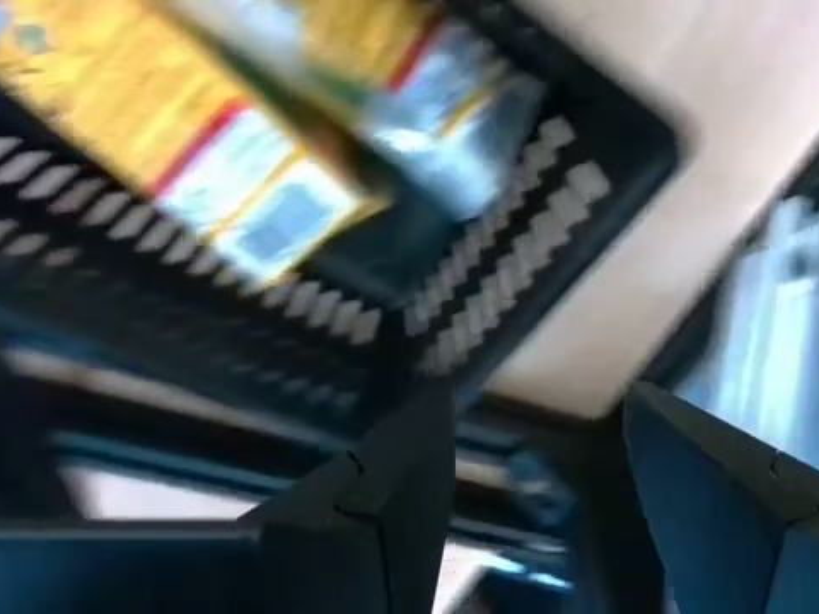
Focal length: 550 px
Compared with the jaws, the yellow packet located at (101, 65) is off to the left.
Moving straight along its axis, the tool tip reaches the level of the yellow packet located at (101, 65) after 2.0 cm.
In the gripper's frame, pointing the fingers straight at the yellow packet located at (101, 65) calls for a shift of 8.5 cm to the left and 6.4 cm up.
